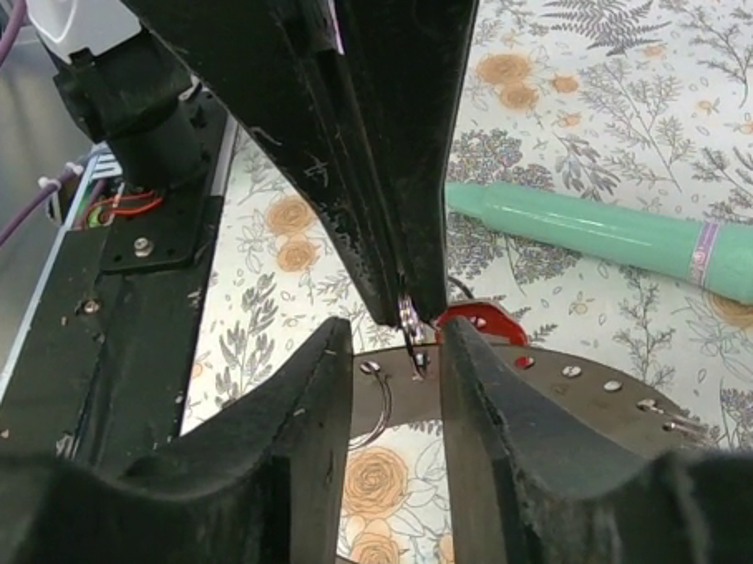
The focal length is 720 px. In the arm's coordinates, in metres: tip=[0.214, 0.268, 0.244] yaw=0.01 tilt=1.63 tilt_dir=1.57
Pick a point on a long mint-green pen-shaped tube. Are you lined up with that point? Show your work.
Long mint-green pen-shaped tube: at (750, 262)
Going straight down, the gripper lands at: (394, 329)
Gap right in the image: about 0.163 m
Gap up in the image: about 0.168 m
Image right, in the arm's axes = (cos(yaw), sin(yaw)) = (cos(0.01), sin(0.01)) = (1.000, 0.010)
Image up, in the arm's axes = (-sin(yaw), cos(yaw)) = (-0.010, 1.000)
Move = gap right * image right + gap up * image up = 0.163 * (1.000, 0.010) + 0.168 * (-0.010, 1.000) = (0.161, 0.170) m
New position = tip + move = (0.214, 0.268) + (0.161, 0.170) = (0.375, 0.438) m
Distance to move = sqrt(0.161^2 + 0.170^2) = 0.234 m
Lined up (within 0.02 m)? 0.234 >= 0.02, so no
